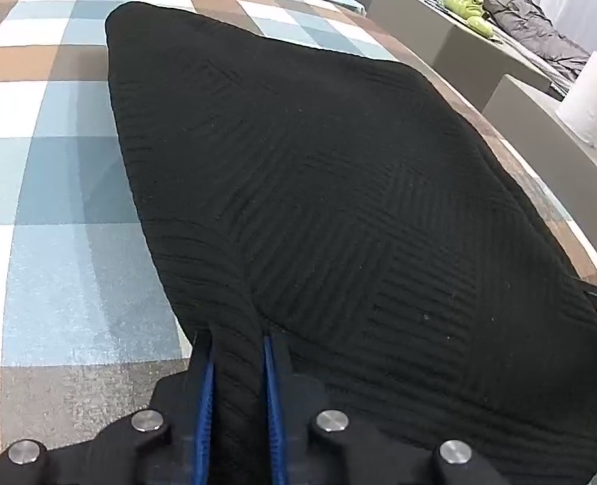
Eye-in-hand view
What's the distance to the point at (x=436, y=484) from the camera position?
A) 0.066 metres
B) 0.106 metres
A
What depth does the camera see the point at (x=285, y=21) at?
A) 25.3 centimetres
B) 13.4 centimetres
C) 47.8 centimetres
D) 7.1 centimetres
C
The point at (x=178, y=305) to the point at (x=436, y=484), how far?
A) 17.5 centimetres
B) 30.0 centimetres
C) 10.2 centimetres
C
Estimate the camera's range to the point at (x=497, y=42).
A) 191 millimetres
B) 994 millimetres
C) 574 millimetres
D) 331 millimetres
B
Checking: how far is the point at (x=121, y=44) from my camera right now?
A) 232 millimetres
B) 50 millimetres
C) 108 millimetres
A
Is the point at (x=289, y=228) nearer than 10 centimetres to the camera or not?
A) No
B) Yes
A
